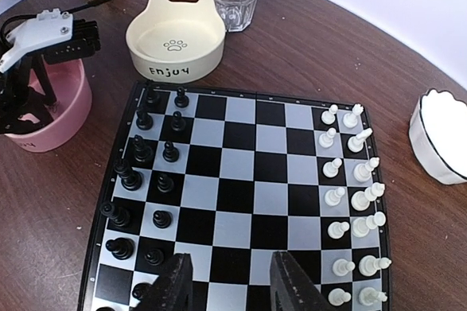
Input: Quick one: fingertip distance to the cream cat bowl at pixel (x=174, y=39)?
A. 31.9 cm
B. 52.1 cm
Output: A
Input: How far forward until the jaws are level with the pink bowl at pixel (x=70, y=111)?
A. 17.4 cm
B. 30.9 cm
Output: A
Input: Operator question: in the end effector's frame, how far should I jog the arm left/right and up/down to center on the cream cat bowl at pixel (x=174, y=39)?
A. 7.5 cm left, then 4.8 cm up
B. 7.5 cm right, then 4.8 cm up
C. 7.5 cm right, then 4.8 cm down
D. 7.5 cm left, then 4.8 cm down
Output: A
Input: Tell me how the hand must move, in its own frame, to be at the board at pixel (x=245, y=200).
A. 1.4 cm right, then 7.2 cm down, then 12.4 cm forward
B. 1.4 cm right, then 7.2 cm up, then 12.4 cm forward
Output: A
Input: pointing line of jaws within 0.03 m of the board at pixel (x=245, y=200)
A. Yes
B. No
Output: B
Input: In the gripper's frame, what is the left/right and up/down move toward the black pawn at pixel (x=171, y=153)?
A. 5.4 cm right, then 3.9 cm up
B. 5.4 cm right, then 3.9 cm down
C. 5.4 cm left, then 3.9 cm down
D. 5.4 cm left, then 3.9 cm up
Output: C
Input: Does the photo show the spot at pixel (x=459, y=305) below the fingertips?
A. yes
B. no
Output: A
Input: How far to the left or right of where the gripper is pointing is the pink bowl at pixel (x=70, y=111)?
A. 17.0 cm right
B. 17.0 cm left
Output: B
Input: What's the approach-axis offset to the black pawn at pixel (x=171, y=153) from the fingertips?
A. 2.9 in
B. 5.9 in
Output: B
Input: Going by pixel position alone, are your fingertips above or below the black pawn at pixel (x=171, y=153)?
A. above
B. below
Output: B
